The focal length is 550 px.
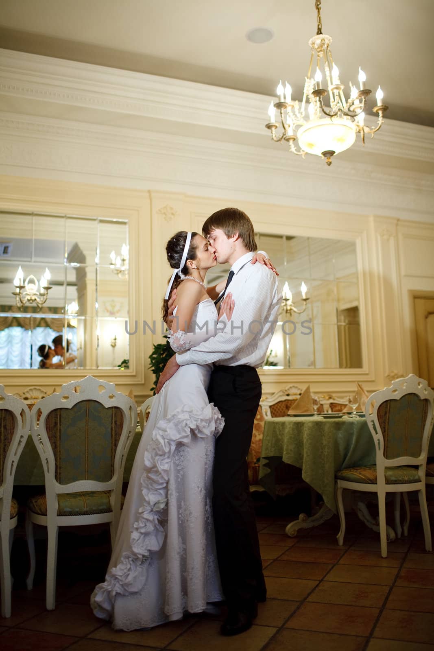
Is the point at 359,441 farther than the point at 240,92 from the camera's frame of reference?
No

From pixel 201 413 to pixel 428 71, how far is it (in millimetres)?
4977

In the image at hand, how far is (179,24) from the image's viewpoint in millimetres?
4785

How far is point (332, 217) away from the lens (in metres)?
6.73

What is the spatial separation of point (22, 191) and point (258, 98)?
2601 mm

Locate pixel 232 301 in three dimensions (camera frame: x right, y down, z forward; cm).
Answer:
(7, -10, 226)

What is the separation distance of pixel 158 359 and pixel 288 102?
2522 mm

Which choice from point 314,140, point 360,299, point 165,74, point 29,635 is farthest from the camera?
point 360,299

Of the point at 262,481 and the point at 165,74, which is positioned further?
the point at 165,74

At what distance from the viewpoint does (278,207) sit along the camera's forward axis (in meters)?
6.47

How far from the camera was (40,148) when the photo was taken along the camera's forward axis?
5.58 meters

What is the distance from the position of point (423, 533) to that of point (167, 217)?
154 inches

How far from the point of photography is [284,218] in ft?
21.3

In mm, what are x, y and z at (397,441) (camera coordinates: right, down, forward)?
(1083, 695, 3285)

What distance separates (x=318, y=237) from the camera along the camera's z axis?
6664mm

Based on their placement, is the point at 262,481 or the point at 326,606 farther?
the point at 262,481

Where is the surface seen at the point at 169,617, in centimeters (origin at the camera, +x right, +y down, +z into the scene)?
(-18, 111, 208)

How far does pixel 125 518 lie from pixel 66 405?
630 millimetres

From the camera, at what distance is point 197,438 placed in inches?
85.0

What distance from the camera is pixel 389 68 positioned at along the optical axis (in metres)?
5.48

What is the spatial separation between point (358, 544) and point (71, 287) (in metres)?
3.64

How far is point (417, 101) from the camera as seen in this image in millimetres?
6121

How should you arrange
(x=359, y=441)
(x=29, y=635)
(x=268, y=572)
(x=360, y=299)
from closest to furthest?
(x=29, y=635) < (x=268, y=572) < (x=359, y=441) < (x=360, y=299)
